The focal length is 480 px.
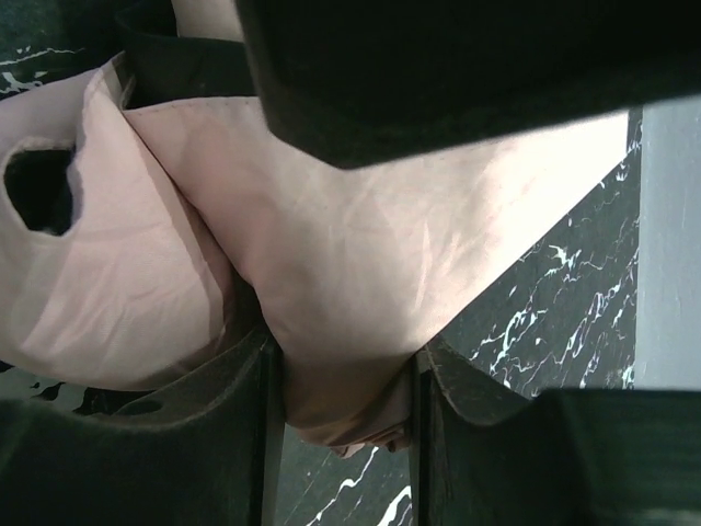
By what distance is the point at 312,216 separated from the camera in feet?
0.318

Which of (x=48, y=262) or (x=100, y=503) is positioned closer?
(x=100, y=503)

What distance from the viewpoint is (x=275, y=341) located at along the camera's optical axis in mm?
117

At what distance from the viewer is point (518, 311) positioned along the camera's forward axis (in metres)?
0.290

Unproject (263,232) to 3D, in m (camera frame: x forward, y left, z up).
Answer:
(0.101, 0.018, 0.006)

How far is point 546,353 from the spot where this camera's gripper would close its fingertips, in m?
0.233

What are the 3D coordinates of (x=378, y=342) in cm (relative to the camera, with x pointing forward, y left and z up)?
(10.8, -0.6, -1.8)

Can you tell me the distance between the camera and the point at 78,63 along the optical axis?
11.1 centimetres

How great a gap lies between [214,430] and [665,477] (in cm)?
5.7

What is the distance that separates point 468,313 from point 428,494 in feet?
0.554

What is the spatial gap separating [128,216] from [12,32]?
0.159 ft

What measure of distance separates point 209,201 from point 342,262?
0.103 ft

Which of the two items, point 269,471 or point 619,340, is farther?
point 619,340

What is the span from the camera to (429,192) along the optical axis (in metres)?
0.097

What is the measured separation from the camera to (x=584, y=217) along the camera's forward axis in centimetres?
35.9

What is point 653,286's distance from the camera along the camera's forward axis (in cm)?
51.0

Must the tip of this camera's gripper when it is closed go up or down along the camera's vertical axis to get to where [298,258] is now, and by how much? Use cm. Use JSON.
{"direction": "up", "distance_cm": 2.0}

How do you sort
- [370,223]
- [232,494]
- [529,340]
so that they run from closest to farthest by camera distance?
[232,494]
[370,223]
[529,340]

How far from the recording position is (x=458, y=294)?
0.107 metres

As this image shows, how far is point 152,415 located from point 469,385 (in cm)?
5.4

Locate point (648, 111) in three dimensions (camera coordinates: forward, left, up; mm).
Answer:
(465, -303, 154)

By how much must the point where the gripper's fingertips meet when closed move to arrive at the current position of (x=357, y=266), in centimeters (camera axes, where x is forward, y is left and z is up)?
(-4.9, -0.2, 1.8)

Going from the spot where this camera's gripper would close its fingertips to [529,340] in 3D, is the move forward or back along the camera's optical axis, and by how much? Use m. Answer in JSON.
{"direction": "forward", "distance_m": 0.158}

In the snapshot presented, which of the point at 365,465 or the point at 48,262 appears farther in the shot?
the point at 365,465

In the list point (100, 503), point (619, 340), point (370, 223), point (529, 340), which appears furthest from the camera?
point (619, 340)

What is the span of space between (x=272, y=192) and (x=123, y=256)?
3.1cm

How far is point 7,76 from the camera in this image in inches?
4.03
